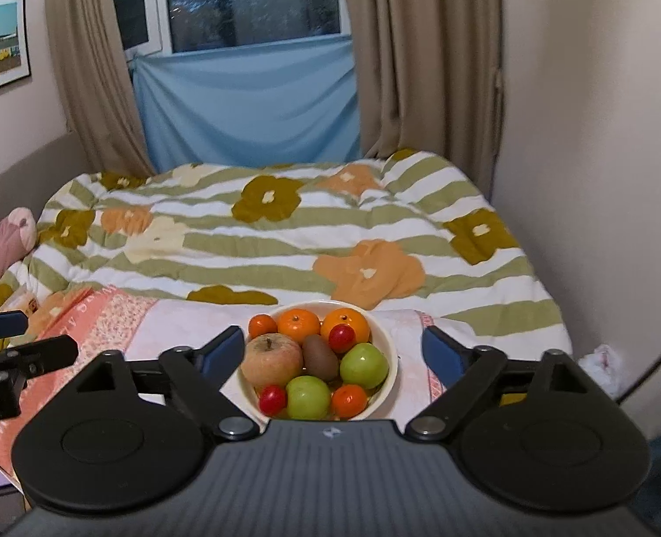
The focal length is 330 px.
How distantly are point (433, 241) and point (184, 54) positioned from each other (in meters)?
1.450

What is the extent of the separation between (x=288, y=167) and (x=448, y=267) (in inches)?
33.57

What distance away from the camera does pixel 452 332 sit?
0.432 metres

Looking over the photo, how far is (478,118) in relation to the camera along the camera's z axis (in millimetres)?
1224

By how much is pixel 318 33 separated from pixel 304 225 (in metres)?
0.982

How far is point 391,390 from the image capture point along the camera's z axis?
0.378 meters

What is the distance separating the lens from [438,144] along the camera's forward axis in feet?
4.134

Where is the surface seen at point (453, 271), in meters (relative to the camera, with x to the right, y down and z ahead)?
(0.312, 0.009, 0.792)

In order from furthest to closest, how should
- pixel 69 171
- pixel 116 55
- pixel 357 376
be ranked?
pixel 69 171, pixel 116 55, pixel 357 376

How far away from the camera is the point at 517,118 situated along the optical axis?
3.411 feet

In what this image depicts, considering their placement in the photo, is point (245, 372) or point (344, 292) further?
point (344, 292)

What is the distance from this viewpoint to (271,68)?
1304mm

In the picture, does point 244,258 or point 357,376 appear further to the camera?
point 244,258

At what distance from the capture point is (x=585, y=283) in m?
0.748

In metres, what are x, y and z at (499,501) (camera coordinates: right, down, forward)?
(0.027, 0.037, 0.037)

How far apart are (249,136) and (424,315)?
4.477 feet

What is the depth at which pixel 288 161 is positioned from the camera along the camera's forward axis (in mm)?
1579

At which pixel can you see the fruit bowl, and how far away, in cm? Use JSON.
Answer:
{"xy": [392, 355], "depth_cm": 38.1}
